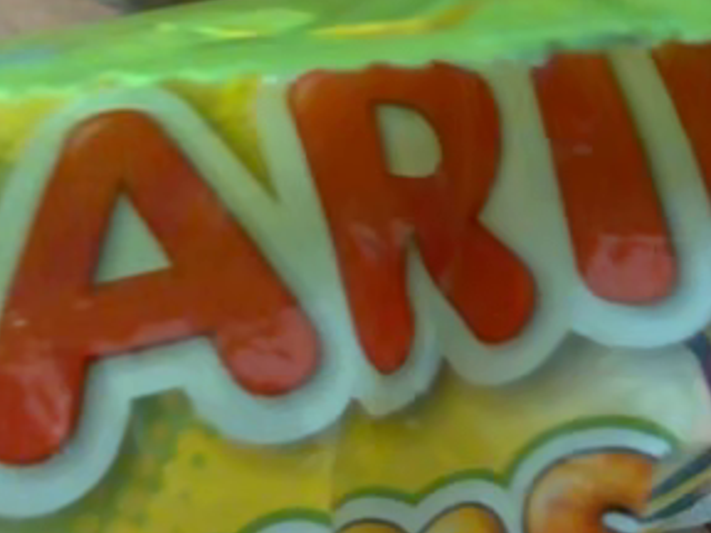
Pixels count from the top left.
**From where this photo was taken, how far away is the spot at pixel (680, 437), in m?**
0.060

**Please tell me the depth of the spot at pixel (556, 134) as seen from the camera. Give it in m.**
0.060

**camera to the spot at pixel (482, 297) distance pls
Give it in m.**
0.059

